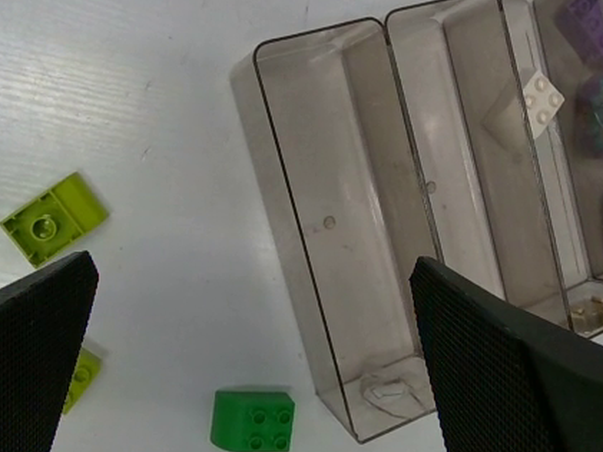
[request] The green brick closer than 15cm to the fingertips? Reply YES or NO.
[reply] NO.
